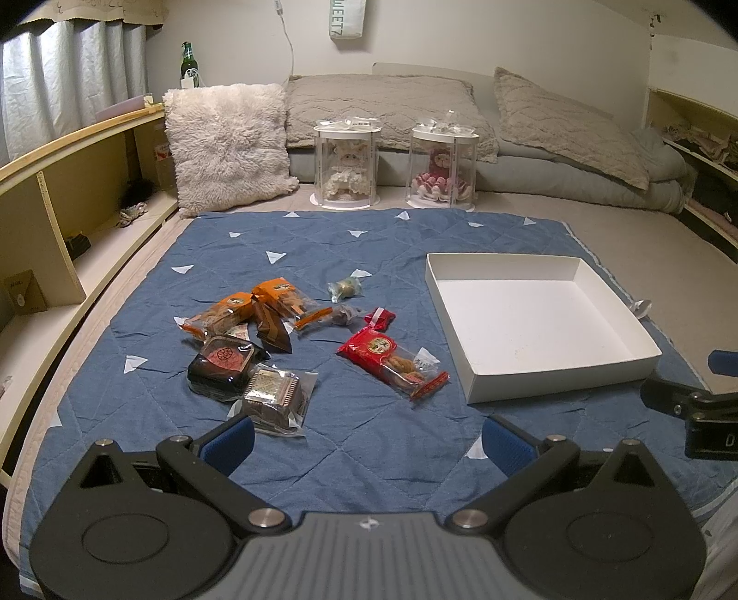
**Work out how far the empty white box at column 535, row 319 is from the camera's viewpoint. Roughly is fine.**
The camera is 50 centimeters from the empty white box at column 535, row 319.

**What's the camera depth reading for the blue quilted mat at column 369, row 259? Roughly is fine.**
65 centimeters from the camera.

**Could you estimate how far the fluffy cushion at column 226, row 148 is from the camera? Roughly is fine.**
It's about 77 centimeters away.

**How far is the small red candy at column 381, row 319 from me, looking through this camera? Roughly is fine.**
About 49 centimeters from the camera.

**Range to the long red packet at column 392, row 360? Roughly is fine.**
I'd estimate 40 centimeters.

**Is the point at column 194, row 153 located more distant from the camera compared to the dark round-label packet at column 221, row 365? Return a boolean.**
True

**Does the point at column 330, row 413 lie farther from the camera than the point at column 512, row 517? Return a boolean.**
True

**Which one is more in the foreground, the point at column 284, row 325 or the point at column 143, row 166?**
The nearer one is the point at column 284, row 325.

